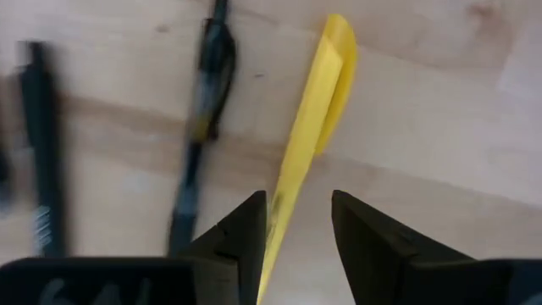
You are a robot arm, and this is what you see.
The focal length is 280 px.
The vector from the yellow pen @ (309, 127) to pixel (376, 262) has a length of 6 cm.
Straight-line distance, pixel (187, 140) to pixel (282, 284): 9 cm.
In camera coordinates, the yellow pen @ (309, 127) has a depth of 11 cm.
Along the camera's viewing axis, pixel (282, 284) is 14 cm out.
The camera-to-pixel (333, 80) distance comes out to 11 cm.
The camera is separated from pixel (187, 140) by 11 cm.
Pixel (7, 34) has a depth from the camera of 10 cm.
